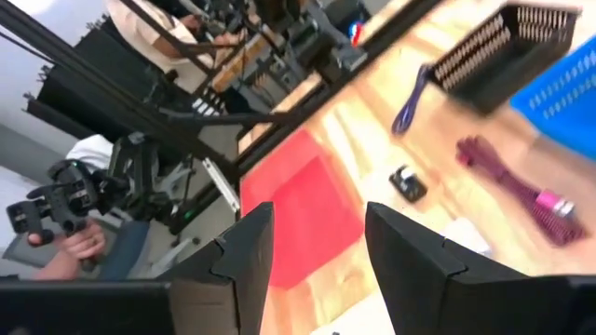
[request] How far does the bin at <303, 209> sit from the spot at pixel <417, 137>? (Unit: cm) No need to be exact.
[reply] approx. 24 centimetres
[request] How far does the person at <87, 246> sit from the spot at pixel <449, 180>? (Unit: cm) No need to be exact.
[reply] approx. 71 centimetres
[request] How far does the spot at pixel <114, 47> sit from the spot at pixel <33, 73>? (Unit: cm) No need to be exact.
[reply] approx. 109 centimetres
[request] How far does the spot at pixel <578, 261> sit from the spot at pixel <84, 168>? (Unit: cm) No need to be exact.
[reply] approx. 89 centimetres
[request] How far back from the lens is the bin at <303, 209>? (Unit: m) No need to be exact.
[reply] approx. 0.56 metres
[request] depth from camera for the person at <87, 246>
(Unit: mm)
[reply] approx. 640 millimetres
